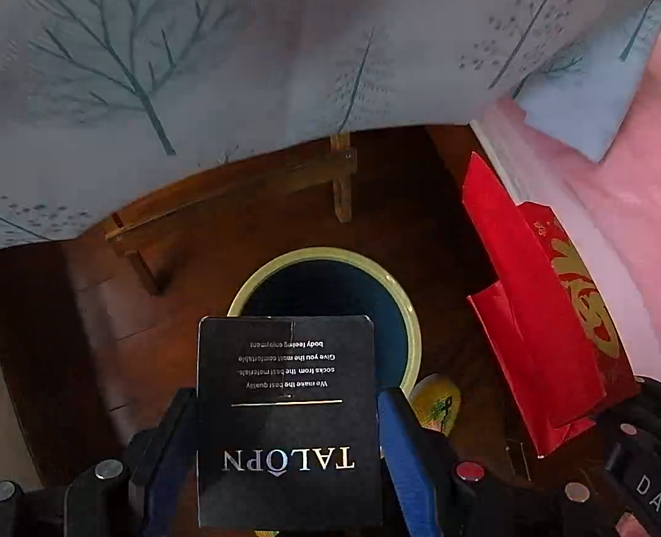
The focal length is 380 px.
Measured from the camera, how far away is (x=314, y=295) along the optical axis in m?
0.61

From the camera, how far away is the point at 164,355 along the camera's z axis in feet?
2.09

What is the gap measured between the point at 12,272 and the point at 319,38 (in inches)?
32.39

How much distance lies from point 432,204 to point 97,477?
805 mm

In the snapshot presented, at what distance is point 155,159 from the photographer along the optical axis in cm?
18.4

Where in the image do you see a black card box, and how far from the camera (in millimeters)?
[286,427], 107 millimeters

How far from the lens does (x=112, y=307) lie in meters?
0.64

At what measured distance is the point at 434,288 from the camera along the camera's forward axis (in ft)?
2.47

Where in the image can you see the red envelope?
(541,308)

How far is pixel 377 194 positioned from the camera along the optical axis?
77.8cm

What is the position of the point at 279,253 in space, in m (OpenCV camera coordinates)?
(-0.096, -0.029, 0.715)

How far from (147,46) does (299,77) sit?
7.9 cm

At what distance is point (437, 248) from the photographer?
774 mm

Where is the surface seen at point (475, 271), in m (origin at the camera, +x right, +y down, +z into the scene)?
(0.311, 0.002, 0.778)

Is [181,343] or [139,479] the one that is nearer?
[139,479]

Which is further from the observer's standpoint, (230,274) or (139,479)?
(230,274)

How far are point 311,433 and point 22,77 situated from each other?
0.522 feet

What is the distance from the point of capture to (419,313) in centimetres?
73.5

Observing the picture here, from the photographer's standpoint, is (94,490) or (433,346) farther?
(433,346)
